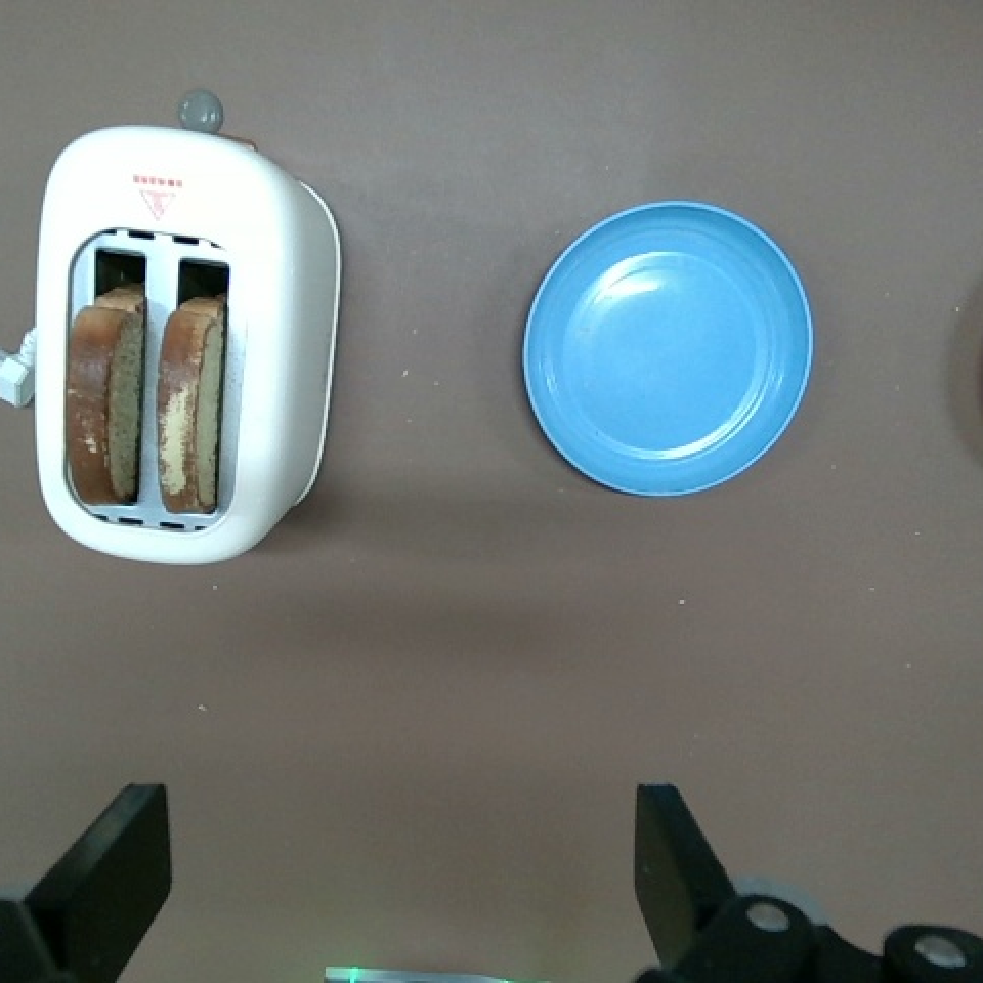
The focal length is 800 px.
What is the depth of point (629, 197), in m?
0.538
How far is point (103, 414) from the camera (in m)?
0.364
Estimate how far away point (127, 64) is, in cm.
51.3
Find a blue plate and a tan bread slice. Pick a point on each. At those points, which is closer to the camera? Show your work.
Blue plate: at (668, 328), depth ≈ 54.8 cm
Tan bread slice: at (105, 353), depth ≈ 36.2 cm
Depths: 36.2 < 54.8
Closer to the camera: tan bread slice
